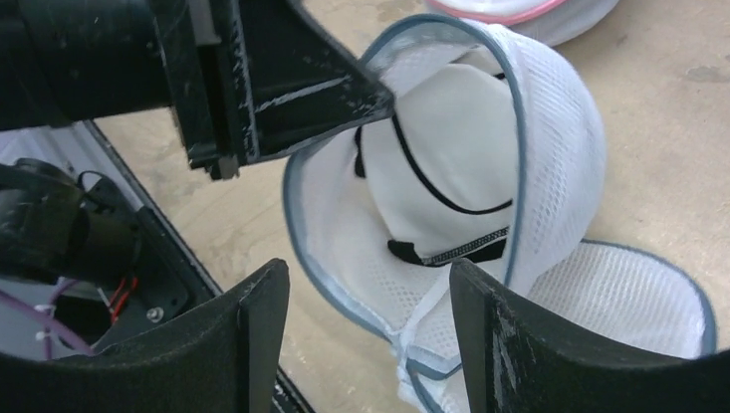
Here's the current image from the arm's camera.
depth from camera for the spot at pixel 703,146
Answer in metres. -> The depth is 0.286 m.
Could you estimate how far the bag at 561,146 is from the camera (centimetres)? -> Maybe 17.7 cm.
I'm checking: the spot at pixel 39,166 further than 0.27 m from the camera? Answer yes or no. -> yes
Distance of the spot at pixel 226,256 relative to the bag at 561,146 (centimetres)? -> That's roughly 31.0 cm.
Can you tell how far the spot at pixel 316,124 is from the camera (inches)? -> The depth is 7.7 in.
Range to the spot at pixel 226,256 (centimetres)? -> About 39.6 cm from the camera.
